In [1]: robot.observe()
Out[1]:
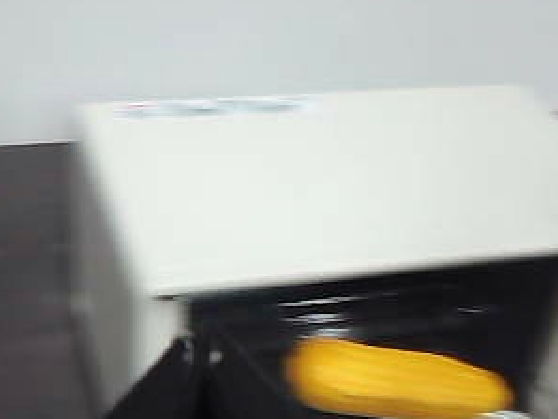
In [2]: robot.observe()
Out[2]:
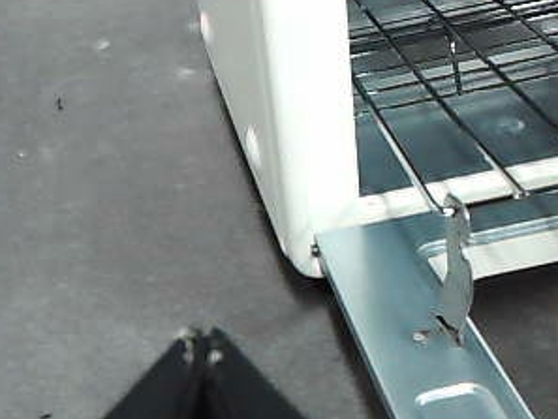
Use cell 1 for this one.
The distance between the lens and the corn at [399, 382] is 525 millimetres.
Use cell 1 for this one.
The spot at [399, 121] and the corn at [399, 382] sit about 183 millimetres from each other.
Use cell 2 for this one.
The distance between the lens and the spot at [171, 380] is 109 millimetres.
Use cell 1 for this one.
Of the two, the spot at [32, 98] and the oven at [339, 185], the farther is the spot at [32, 98].
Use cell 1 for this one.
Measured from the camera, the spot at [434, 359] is 544 millimetres away.
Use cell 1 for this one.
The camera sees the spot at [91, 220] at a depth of 514 millimetres.
